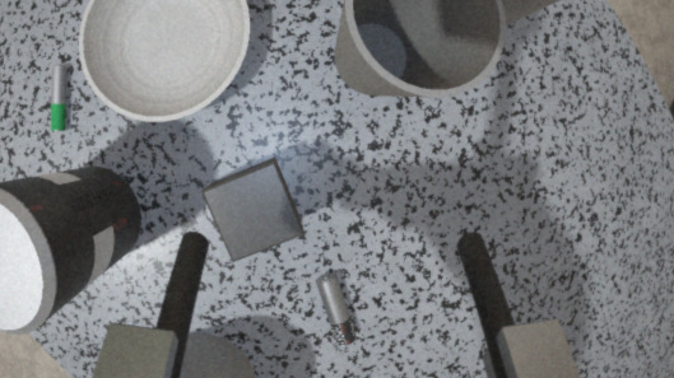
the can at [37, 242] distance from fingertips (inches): 4.5
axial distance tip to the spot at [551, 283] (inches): 2.8
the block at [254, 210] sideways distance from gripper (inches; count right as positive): -1.5
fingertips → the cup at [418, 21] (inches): 5.8
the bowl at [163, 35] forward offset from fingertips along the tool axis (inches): 5.7
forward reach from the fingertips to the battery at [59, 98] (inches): 4.5
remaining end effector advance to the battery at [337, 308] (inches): 2.0
